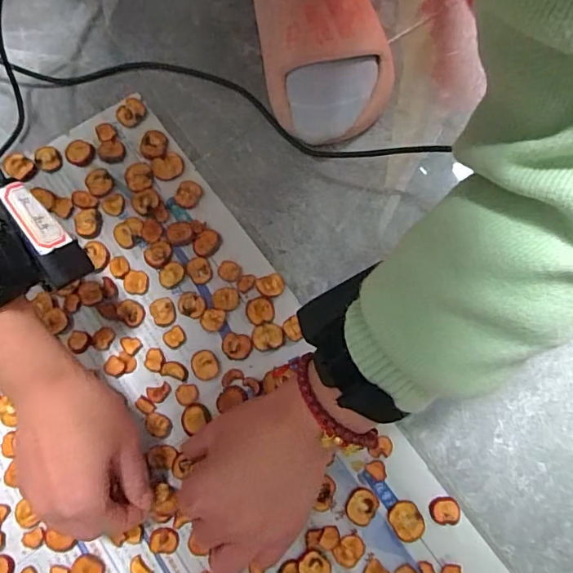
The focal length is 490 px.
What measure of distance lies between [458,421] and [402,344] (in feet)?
0.597

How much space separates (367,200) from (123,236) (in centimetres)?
20.9

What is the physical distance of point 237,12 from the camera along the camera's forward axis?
1.565 feet

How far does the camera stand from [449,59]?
0.473 m

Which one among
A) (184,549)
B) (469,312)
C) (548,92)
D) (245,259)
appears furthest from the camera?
(245,259)

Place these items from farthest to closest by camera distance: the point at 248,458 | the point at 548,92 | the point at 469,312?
the point at 248,458 → the point at 469,312 → the point at 548,92

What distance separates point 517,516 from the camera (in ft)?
1.168

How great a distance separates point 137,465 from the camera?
12.25 inches

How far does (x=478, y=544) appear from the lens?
13.73 inches

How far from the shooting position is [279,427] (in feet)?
0.918

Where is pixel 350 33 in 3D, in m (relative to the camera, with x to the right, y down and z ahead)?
(0.053, -0.210, 0.407)

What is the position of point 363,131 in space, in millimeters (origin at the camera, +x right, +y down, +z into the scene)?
(69, -138, 437)

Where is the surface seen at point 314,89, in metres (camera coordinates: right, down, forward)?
(0.024, -0.166, 0.413)

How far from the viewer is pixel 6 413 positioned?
0.370 metres

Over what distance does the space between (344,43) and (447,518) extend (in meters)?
0.378

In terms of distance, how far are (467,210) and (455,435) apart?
225mm

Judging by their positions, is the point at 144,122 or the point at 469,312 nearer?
the point at 469,312

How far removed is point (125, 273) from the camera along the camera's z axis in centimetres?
40.1

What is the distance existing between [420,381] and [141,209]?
284 millimetres

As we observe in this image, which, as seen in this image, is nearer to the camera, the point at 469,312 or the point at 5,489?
the point at 469,312

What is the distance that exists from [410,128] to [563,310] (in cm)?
29.2

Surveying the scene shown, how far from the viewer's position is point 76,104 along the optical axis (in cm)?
45.6

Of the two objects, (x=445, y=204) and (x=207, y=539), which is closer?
(x=445, y=204)
